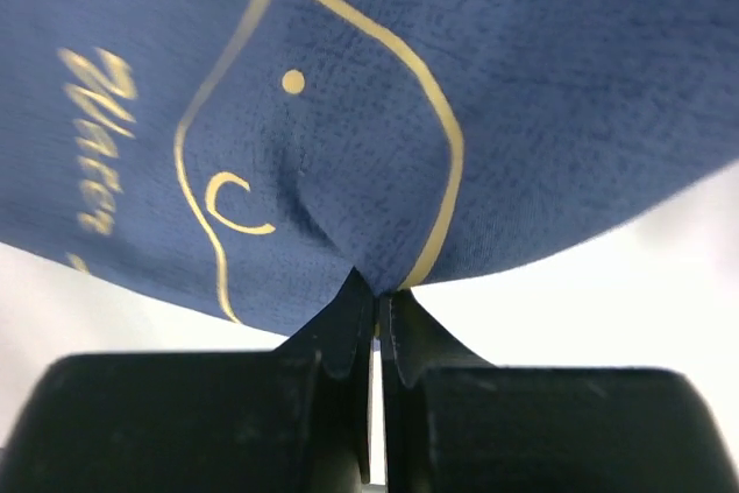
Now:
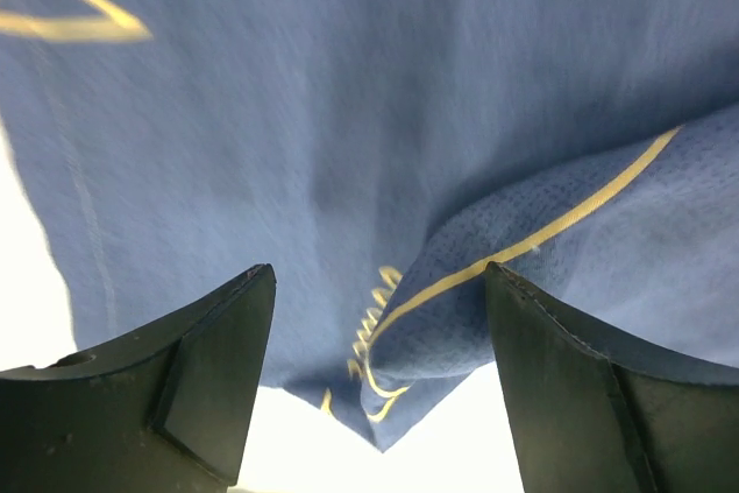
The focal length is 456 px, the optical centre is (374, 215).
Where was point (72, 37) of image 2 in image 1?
out of view
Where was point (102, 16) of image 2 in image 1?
out of view
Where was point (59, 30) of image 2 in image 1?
out of view
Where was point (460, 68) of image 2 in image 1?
out of view
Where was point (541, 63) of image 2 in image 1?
out of view
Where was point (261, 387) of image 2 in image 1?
[168, 307]
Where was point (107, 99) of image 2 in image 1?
out of view
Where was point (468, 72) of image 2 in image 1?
out of view
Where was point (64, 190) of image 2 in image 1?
out of view
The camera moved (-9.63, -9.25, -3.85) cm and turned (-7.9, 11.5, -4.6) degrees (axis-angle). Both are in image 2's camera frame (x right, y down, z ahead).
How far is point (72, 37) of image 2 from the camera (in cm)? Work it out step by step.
Same point in image 1: out of view, so can't triangulate
Estimated depth ≈ 13.0 cm
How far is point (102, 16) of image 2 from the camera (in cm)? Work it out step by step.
Same point in image 1: out of view, so can't triangulate
Estimated depth ≈ 12.6 cm
